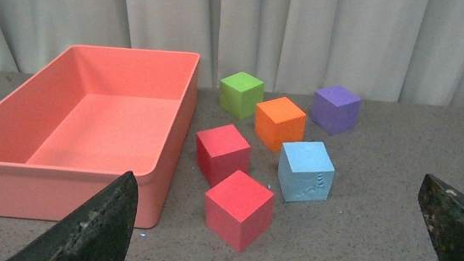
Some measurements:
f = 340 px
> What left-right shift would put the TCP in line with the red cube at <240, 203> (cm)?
1.5 cm left
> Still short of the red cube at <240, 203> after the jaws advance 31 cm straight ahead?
no
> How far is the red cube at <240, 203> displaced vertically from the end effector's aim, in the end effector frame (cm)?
20.1 cm down
